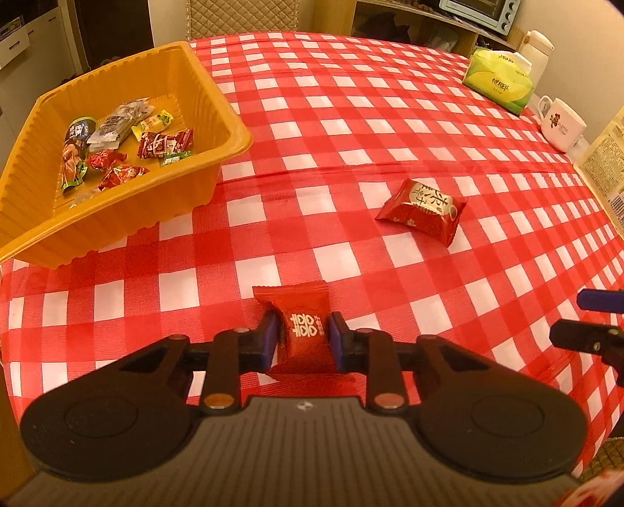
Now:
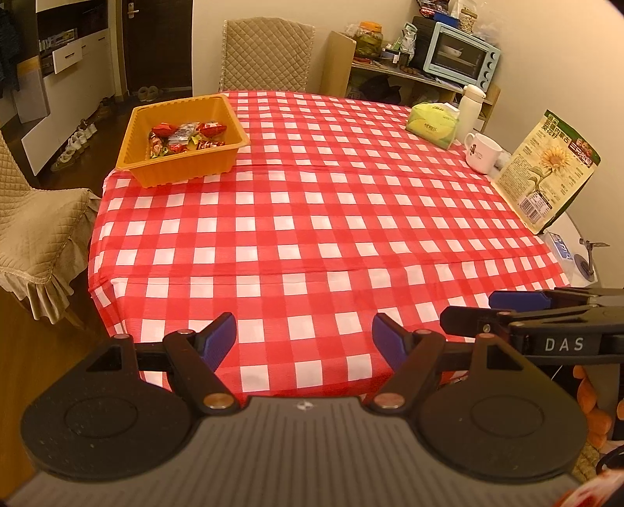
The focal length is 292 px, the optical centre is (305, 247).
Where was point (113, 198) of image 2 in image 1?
[11, 299]
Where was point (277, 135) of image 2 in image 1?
[290, 101]
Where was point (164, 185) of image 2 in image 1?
[84, 257]
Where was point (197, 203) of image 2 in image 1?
[154, 308]
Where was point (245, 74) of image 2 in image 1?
[217, 21]
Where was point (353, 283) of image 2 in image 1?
hidden
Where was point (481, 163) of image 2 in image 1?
[564, 139]
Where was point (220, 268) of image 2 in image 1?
hidden
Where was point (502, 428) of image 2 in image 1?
on the gripper
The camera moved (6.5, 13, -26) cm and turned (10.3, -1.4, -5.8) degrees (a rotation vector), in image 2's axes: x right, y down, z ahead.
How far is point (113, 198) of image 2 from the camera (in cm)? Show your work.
Match in image 1: (11, 299)
Lens distortion: too large to triangulate
Estimated depth ≈ 41.2 cm
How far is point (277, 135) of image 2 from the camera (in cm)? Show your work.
Match in image 1: (290, 101)
Lens distortion: too large to triangulate
Estimated depth ≈ 60.4 cm
